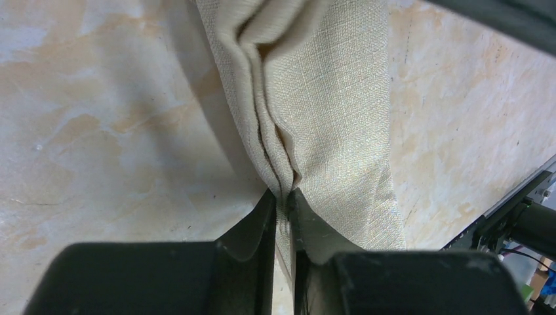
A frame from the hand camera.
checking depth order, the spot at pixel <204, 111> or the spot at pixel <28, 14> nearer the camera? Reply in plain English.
Between the spot at pixel <28, 14> and the spot at pixel <204, 111>, the nearer to the camera turns out to be the spot at pixel <28, 14>.
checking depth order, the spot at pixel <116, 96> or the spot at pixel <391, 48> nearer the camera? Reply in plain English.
Between the spot at pixel <391, 48> and the spot at pixel <116, 96>, the nearer to the camera turns out to be the spot at pixel <116, 96>.
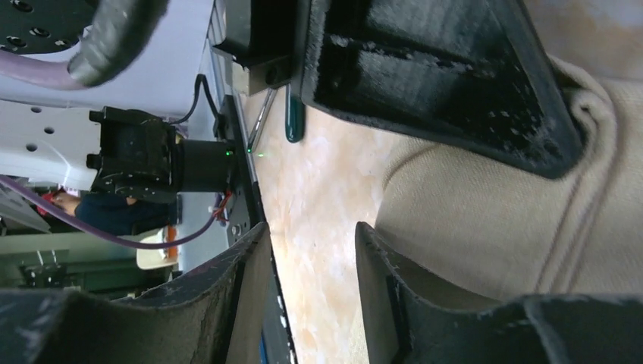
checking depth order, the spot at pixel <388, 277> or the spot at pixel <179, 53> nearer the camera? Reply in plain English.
Between the spot at pixel <179, 53> and the spot at pixel <388, 277>, the nearer to the camera turns out to be the spot at pixel <388, 277>.
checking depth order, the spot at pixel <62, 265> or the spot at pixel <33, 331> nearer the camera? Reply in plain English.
Between the spot at pixel <33, 331> and the spot at pixel <62, 265>, the nearer to the camera turns out to be the spot at pixel <33, 331>.
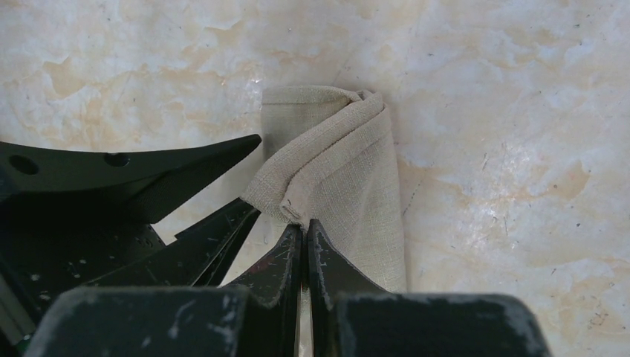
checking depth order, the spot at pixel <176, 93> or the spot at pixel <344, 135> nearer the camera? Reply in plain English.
Between the spot at pixel <344, 135> and the spot at pixel <176, 93>, the nearer to the camera turns out to be the spot at pixel <344, 135>.
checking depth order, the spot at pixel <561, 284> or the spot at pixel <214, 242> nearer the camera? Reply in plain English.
Between the spot at pixel <214, 242> and the spot at pixel <561, 284>, the nearer to the camera turns out to be the spot at pixel <214, 242>.
